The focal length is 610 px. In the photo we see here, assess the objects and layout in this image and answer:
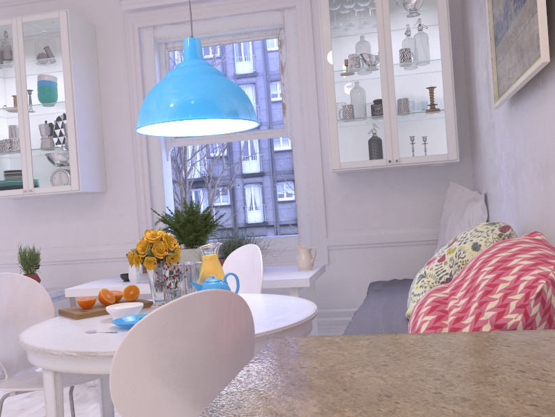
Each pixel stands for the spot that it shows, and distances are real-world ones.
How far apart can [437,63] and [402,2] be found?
17.9 inches

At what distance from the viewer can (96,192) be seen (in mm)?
4789

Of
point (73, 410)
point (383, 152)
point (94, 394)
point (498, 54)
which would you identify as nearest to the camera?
point (73, 410)

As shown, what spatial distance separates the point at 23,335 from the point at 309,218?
2576 millimetres

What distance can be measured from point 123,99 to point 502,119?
9.63 ft

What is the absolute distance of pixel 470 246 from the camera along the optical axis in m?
2.29

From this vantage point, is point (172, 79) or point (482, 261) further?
point (172, 79)

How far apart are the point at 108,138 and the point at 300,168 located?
1529mm

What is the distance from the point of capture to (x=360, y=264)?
439 centimetres

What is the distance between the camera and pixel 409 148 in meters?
3.92

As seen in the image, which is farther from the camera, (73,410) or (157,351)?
(73,410)

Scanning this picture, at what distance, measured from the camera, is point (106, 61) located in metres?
4.75

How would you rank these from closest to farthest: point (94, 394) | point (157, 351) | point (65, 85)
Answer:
point (157, 351) < point (94, 394) < point (65, 85)

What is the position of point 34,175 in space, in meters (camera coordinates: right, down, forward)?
(-1.76, -0.24, 4.45)

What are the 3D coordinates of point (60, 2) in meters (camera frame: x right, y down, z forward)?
(-1.71, -1.62, 4.82)

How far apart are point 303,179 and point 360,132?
68cm

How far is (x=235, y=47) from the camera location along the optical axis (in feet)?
15.4

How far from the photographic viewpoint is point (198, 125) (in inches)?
120

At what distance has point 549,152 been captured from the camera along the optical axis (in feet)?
6.73

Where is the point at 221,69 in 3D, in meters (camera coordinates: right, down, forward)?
(-0.43, -1.07, 4.72)

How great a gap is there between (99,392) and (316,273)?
147 cm

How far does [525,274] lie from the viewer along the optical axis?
160 cm

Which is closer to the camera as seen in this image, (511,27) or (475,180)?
(511,27)
